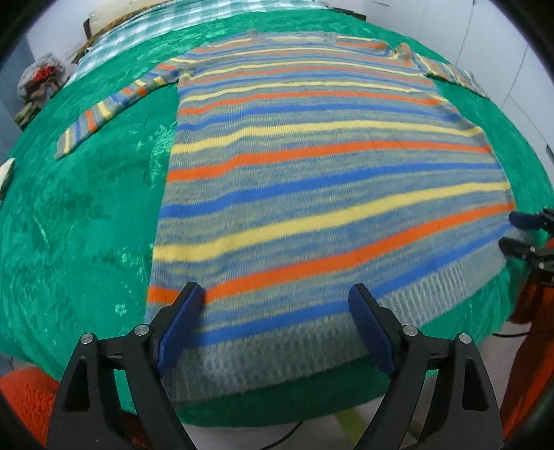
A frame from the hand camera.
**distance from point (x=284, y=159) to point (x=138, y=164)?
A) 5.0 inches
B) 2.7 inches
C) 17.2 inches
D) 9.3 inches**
A

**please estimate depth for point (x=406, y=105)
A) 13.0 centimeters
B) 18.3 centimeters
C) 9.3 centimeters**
B

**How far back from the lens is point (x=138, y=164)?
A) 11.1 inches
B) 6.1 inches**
B

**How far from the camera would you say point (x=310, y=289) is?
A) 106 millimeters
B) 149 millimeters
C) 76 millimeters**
A

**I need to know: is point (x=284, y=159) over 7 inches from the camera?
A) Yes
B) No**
B

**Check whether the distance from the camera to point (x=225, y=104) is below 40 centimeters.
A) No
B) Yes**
B

